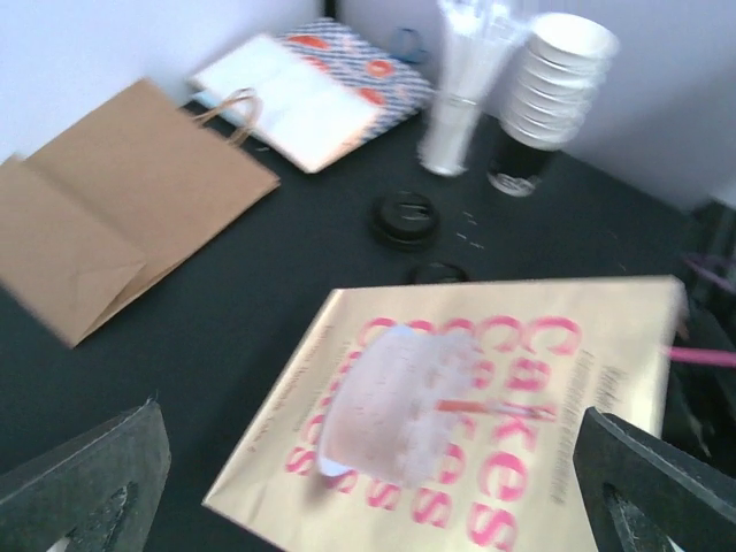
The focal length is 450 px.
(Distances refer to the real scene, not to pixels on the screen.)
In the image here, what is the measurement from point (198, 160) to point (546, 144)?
0.444 metres

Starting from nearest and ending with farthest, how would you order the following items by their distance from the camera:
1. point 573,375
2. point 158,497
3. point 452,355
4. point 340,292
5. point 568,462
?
point 158,497 → point 568,462 → point 573,375 → point 452,355 → point 340,292

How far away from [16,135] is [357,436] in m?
0.563

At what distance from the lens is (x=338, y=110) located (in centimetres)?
65.0

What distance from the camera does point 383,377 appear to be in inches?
12.53

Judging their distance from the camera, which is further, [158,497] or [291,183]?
[291,183]

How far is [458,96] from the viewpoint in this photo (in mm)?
544

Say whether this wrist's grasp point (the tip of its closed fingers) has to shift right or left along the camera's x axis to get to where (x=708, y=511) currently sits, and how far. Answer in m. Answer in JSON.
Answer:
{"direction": "right", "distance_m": 0.044}

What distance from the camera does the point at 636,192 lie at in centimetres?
66.9

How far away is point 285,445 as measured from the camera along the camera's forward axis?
31.7 cm

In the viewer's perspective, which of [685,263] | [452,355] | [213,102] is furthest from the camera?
[213,102]

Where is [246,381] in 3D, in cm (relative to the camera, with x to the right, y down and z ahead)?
(-12.4, 10.3, 45.6)

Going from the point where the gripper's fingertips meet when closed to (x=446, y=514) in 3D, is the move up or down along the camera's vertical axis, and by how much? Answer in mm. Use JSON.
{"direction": "down", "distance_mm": 86}

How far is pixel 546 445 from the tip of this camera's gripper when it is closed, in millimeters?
161

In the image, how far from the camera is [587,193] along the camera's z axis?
0.657 meters

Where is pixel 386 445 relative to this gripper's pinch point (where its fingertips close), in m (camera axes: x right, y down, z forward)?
(0.010, 0.069, 0.181)

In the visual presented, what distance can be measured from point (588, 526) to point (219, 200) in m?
0.514

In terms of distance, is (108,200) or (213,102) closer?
(108,200)

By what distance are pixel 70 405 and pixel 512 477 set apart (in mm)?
412

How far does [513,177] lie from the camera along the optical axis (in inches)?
24.07

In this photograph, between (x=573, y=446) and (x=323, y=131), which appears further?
(x=323, y=131)

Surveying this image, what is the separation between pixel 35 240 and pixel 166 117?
23.1 cm

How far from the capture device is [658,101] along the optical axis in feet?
2.068

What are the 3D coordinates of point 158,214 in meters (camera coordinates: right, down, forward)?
(-0.258, -0.079, 0.547)

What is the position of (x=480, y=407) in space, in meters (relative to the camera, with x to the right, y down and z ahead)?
(0.063, 0.074, 0.258)

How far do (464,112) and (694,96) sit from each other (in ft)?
1.065

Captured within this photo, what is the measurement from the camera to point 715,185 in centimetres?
65.5
